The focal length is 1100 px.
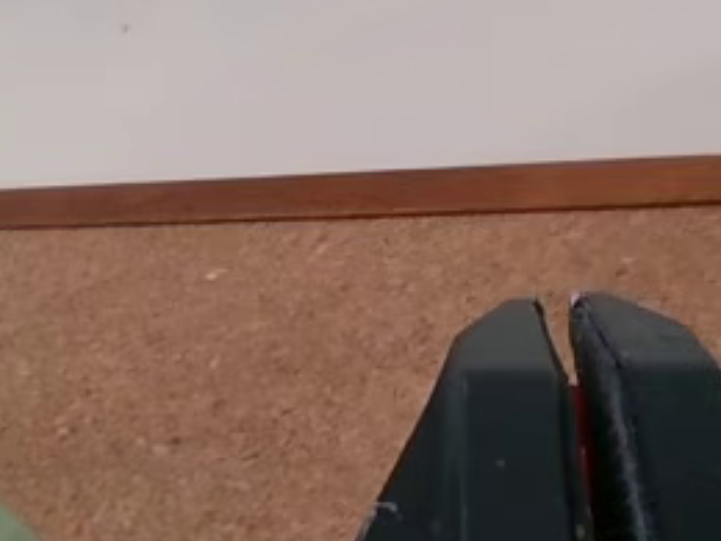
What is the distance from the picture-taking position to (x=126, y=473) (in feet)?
0.85

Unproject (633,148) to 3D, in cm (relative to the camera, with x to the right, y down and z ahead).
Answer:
(7.6, -3.4, 29.5)

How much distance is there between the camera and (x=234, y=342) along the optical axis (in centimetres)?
28.2

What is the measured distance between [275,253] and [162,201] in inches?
1.99

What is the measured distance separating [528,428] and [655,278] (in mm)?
192

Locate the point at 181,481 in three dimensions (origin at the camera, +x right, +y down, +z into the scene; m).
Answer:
(-0.040, 0.048, 0.253)

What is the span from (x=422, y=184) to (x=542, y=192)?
1.40 inches

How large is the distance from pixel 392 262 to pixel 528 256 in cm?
3.6

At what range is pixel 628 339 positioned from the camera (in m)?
0.08

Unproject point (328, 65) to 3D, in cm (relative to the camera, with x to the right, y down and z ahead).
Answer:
(-1.1, -7.1, 38.0)

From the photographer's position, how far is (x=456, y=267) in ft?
0.91

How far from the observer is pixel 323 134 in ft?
1.13

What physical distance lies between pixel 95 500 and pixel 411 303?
8.7 centimetres

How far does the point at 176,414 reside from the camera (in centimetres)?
27.0

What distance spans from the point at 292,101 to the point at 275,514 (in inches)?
6.70

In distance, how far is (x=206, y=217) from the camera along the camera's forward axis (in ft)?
1.05

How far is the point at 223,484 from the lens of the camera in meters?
0.25

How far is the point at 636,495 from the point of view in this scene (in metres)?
0.07
